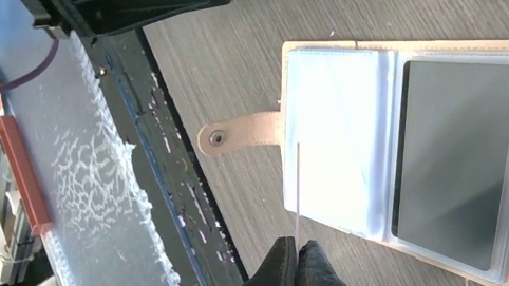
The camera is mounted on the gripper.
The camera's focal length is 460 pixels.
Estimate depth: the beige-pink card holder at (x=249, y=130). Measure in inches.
11.2in or so.

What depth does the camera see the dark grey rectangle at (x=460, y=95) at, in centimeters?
The camera is 19.0cm from the dark grey rectangle at (x=460, y=95).

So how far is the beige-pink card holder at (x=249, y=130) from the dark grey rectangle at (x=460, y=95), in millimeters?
approx 137mm

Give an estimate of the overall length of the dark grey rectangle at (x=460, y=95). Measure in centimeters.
around 8.6cm

